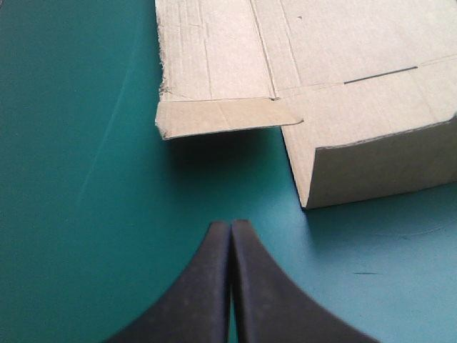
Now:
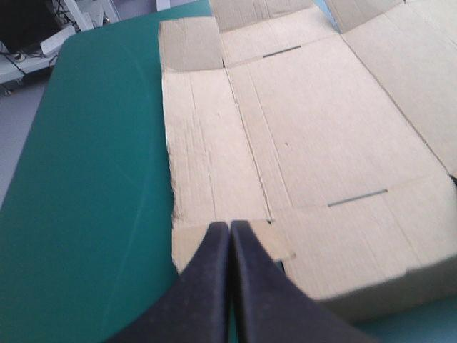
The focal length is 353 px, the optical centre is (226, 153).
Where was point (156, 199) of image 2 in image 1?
[142, 73]
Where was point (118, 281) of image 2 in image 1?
[96, 154]
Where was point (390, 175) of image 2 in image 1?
[422, 51]
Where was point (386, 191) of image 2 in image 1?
[416, 67]
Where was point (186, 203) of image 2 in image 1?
[177, 77]
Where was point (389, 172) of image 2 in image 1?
[421, 48]
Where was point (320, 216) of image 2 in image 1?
[333, 93]
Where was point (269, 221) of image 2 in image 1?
[273, 99]
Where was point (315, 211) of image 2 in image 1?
[328, 88]
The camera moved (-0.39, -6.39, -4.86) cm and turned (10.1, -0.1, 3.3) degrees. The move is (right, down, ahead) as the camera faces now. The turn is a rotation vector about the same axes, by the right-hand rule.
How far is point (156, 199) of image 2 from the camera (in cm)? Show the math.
Same point in image 1: (142, 73)
Lens distortion: small
With the camera's turn undone = (142, 73) rotated by (-10.1, 0.1, -3.3) degrees = (142, 141)
Parallax in y = 141 - 199 = -58 px
Pixels from centre = 141 - 153 = -12 px
Depth = (focal length · move down - pixels from centre · move ahead) / parallax = (353 · (-6.39) - (-12) · (-4.86)) / (-58) = (-2255.67 - 58.32) / (-58) = -2313.99 / (-58) = 39.9 cm
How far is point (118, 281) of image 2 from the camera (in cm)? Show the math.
Same point in image 1: (96, 154)
Lens distortion: small
With the camera's turn undone = (96, 154) rotated by (-10.1, 0.1, -3.3) degrees = (96, 225)
Parallax in y = 225 - 281 = -56 px
Pixels from centre = 225 - 153 = 72 px
Depth = (focal length · move down - pixels from centre · move ahead) / parallax = (353 · (-6.39) - 72 · (-4.86)) / (-56) = (-2255.67 - (-349.92)) / (-56) = -1905.75 / (-56) = 34.0 cm
